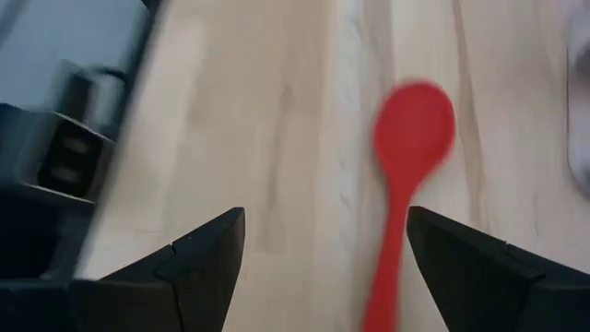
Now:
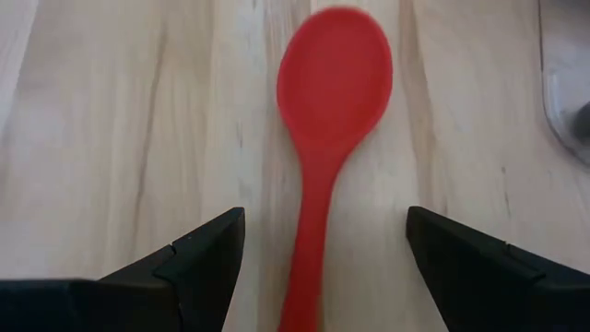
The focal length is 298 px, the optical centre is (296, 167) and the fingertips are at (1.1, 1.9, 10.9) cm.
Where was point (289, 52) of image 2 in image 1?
[381, 110]
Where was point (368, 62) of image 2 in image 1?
[438, 120]
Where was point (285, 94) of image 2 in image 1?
[377, 138]
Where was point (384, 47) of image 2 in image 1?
[449, 107]
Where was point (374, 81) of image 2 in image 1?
[441, 130]
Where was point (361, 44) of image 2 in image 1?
[434, 108]
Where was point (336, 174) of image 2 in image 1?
[414, 197]
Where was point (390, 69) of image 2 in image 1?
[453, 122]
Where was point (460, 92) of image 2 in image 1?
[504, 142]
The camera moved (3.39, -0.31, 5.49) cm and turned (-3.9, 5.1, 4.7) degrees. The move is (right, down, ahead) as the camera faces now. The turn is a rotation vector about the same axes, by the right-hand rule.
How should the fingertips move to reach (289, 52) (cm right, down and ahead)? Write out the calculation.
Same point in image 1: (381, 110)
Lens distortion: small
Without the rotation = (381, 110) rotated by (3.9, -5.1, -4.7) degrees = (348, 84)
Parallax in x = 348 - 289 = 59 px
Pixels from centre = 348 - 296 = 52 px
Depth = (focal length · move right - pixels from centre · move ahead) / parallax = (298 · 3.39 - 52 · 5.49) / 59 = (1010.22 - 285.48) / 59 = 724.74 / 59 = 12.3 cm
Right of the camera = (x - centre x) · depth / focal length = (289 - 296) · 12.3 / 298 = -0.3 cm
Down from the camera = (y - centre y) · depth / focal length = (52 - 167) · 12.3 / 298 = -4.7 cm
From the fingertips = (right, down, depth) - fingertips = (-0.3, -4.7, 12.3) - (1.1, 1.9, 10.9) = (-1.4, -6.6, 1.4) cm
Would closing now pinch that exact spot? no
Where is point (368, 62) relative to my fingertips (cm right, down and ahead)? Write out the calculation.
Same point in image 1: (438, 120)
Lens distortion: small
Without the rotation = (438, 120) rotated by (3.9, -5.1, -4.7) degrees = (403, 91)
Parallax in x = 403 - 368 = 35 px
Pixels from centre = 403 - 296 = 107 px
Depth = (focal length · move right - pixels from centre · move ahead) / parallax = (298 · 3.39 - 107 · 5.49) / 35 = (1010.22 - 587.43) / 35 = 422.79 / 35 = 12.1 cm
Right of the camera = (x - centre x) · depth / focal length = (368 - 296) · 12.1 / 298 = 2.9 cm
Down from the camera = (y - centre y) · depth / focal length = (62 - 167) · 12.1 / 298 = -4.3 cm
From the fingertips = (right, down, depth) - fingertips = (2.9, -4.3, 12.1) - (1.1, 1.9, 10.9) = (1.8, -6.2, 1.2) cm
Would closing now pinch that exact spot? no
